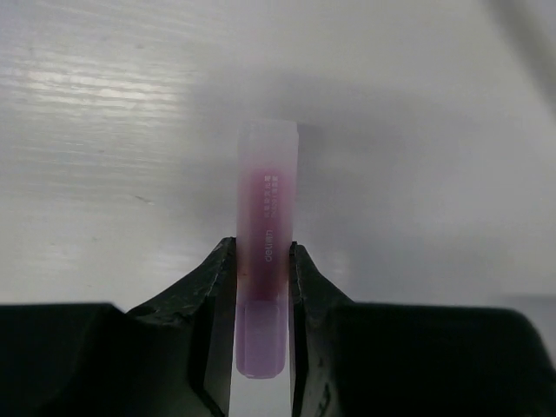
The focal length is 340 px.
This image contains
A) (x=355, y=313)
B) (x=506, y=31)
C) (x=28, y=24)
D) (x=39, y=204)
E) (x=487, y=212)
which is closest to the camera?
(x=355, y=313)

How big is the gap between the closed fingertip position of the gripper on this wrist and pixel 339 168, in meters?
0.080

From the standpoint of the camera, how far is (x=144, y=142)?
0.177 metres

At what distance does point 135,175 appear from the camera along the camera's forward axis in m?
0.180

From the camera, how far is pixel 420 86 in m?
0.199

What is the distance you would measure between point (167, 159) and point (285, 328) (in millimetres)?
106

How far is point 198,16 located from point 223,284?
0.137 m

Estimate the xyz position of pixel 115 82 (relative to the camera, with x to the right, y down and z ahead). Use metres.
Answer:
(-0.080, -0.064, 0.167)

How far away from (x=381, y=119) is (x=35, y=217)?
0.197 m

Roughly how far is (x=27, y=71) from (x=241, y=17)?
0.105 meters

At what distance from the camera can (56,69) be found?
0.160 meters

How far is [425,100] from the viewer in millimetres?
202

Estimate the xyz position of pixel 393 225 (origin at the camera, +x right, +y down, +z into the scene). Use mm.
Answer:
(74, 9, 221)

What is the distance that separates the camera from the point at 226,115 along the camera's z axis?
0.181 m

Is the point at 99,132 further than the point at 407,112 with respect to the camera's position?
No

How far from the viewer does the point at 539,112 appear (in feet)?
0.719

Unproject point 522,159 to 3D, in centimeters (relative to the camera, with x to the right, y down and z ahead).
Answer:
(16.4, -3.5, 22.6)

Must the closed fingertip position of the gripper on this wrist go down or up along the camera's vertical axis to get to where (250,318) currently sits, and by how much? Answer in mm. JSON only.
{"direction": "down", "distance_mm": 28}

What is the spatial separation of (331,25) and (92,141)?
0.138 meters

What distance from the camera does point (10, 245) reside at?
0.177 m

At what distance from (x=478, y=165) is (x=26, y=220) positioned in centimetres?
26.8

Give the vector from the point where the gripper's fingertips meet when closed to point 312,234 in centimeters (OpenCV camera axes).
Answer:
(2.7, -0.3, 6.1)

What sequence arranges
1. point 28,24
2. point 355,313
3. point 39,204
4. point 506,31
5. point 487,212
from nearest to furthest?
point 355,313 → point 28,24 → point 39,204 → point 506,31 → point 487,212

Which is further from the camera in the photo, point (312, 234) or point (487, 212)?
point (487, 212)

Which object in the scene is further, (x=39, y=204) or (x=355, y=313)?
(x=39, y=204)

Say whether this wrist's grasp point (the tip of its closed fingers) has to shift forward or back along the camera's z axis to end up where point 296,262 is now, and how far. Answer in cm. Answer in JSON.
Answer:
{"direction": "back", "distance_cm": 3.5}

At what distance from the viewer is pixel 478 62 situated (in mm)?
202
